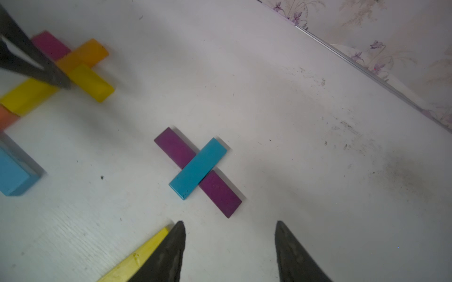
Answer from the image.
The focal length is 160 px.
1. how far forward must the claw go to be level with the purple block at pixel [174, 146]
5.7 inches
2. Which side of the fingers is the teal block at pixel [198, 168] on, and how far over?
1.7 inches left
3. For the next grasp on the purple block at pixel [174, 146], shift left or shift right?
left
4. How far in front of the tool tip does the teal block at pixel [198, 168] sit along the tool axis, ignoring sideways offset?
4.9 inches
